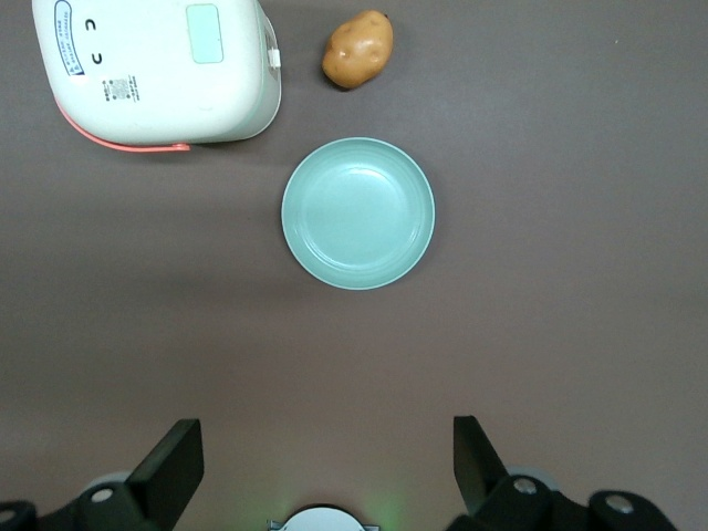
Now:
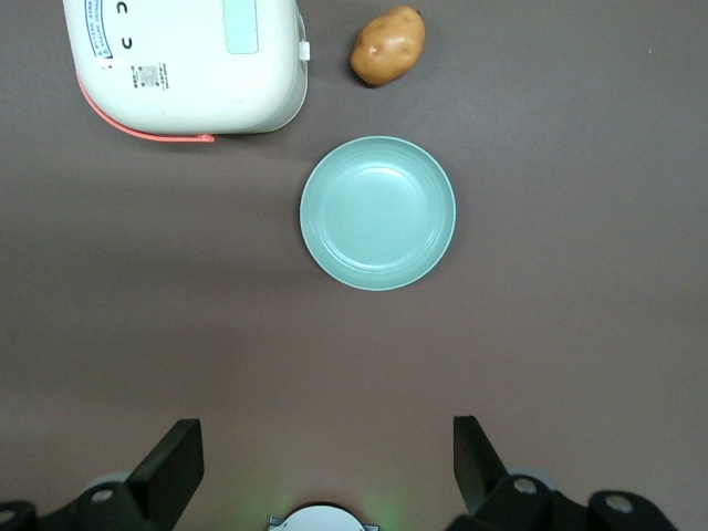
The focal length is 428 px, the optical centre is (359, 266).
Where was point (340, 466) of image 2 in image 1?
[336, 467]
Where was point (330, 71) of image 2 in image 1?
[303, 77]
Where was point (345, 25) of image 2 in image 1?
[316, 32]
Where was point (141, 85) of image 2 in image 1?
[112, 98]
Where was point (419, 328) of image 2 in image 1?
[407, 325]
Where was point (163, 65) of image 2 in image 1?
[132, 78]
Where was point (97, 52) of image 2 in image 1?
[69, 69]
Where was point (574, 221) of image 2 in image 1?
[554, 212]
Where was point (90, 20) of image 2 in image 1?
[60, 38]
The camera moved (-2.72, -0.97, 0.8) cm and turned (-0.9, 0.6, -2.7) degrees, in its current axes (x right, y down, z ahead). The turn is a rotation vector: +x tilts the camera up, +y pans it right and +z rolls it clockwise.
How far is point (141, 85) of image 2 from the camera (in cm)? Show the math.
In image 1: (112, 98)
Lens distortion: small
Without the rotation = (112, 98) rotated by (0.9, -0.6, 2.7) degrees = (113, 77)
Shift in x = 113 - 141 = -28 px
Pixels from centre = 113 - 359 = -246 px
Depth = (focal length * move right - pixels from centre * move ahead) / shift = (428 * (-2.72) - (-246) * 0.8) / (-28) = (-1164.16 - (-196.8)) / (-28) = -967.36 / (-28) = 34.5 cm
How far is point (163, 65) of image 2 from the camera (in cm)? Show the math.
In image 1: (132, 78)
Lens distortion: small
Without the rotation = (132, 78) rotated by (0.9, -0.6, 2.7) degrees = (134, 58)
Shift in x = 134 - 163 = -29 px
Pixels from centre = 134 - 359 = -225 px
Depth = (focal length * move right - pixels from centre * move ahead) / shift = (428 * (-2.72) - (-225) * 0.8) / (-29) = (-1164.16 - (-180)) / (-29) = -984.16 / (-29) = 33.9 cm
